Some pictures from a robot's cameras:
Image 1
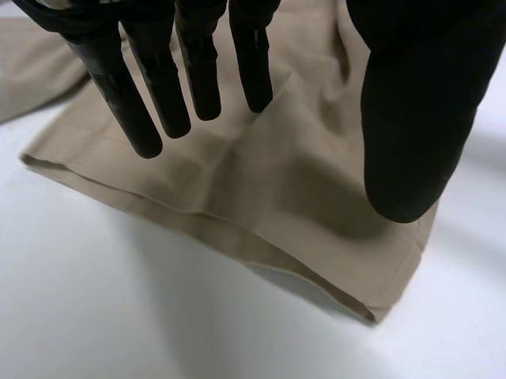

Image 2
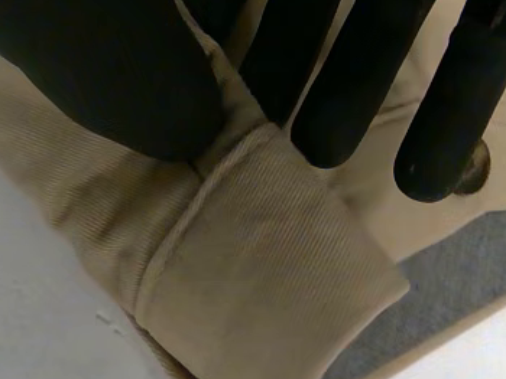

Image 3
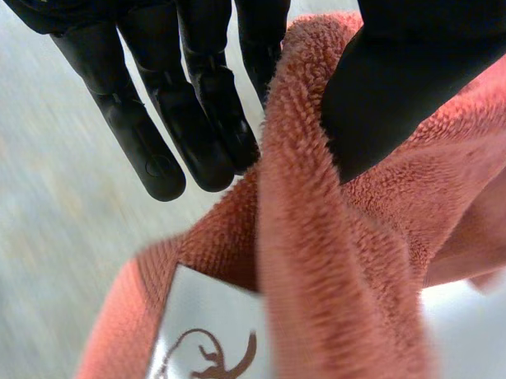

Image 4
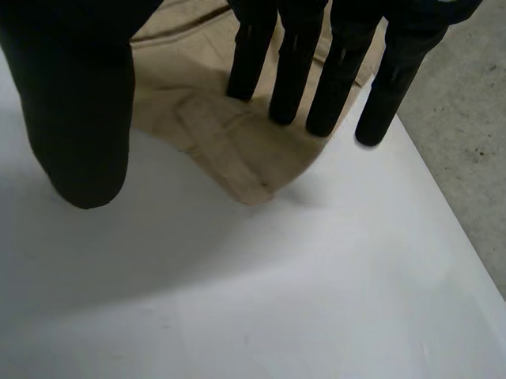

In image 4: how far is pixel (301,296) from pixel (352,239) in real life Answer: Measured in 3D, the distance from pixel (352,239) to pixel (301,296) is 7.5 cm.
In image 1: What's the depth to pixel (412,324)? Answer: The estimated depth of pixel (412,324) from the camera is 24.3 cm.
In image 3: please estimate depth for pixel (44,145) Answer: Pixel (44,145) is at a depth of 51.2 cm.
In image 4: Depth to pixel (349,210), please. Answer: The photo places pixel (349,210) at a depth of 22.4 cm.
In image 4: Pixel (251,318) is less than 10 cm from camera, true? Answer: no
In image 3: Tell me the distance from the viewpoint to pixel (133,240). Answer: Looking through the camera, pixel (133,240) is about 50.2 cm away.
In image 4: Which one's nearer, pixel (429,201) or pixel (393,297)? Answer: Between pixel (429,201) and pixel (393,297), the one closer to the camera is pixel (393,297).
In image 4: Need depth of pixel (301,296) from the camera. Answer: From where the picture was taken, pixel (301,296) is about 15.2 cm away.
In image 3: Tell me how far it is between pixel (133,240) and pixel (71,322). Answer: Measured in 3D, the distance from pixel (133,240) to pixel (71,322) is 14.6 cm.
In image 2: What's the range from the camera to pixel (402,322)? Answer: As far as I can tell, pixel (402,322) is 17.0 cm from the camera.
